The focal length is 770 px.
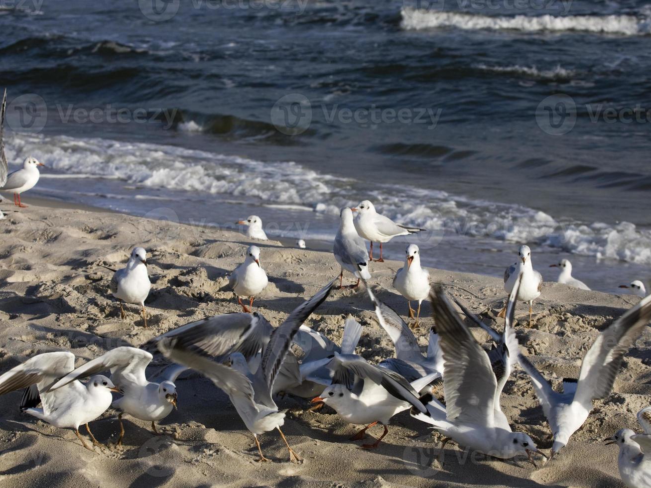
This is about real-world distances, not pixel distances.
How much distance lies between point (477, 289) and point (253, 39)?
16.2 meters

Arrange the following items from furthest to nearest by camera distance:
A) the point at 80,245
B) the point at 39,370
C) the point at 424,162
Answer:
1. the point at 424,162
2. the point at 80,245
3. the point at 39,370

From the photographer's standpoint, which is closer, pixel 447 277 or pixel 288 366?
pixel 288 366

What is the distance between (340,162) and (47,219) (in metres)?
4.92

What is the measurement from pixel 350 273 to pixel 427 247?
1.73 m

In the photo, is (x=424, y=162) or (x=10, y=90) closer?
(x=424, y=162)

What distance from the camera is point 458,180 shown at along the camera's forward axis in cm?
1060

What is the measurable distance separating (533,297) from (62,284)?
3512mm

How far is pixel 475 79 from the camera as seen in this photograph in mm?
15483

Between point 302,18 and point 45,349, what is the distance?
1979cm

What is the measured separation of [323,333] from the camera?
516 cm

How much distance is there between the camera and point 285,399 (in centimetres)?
445

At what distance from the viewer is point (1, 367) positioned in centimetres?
452

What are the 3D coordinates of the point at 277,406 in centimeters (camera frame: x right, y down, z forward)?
(-27, 90, 426)

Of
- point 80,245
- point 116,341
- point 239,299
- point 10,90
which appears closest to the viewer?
point 116,341

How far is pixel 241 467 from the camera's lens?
11.8ft

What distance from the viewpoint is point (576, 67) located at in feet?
51.6

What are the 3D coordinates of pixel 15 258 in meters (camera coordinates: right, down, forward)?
(-2.63, 0.12, 6.54)

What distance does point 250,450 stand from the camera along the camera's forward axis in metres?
3.85

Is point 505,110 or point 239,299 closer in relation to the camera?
point 239,299

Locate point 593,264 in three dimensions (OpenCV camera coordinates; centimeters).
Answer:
(265, 20, 760)

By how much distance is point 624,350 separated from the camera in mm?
3785

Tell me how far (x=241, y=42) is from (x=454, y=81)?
7480mm
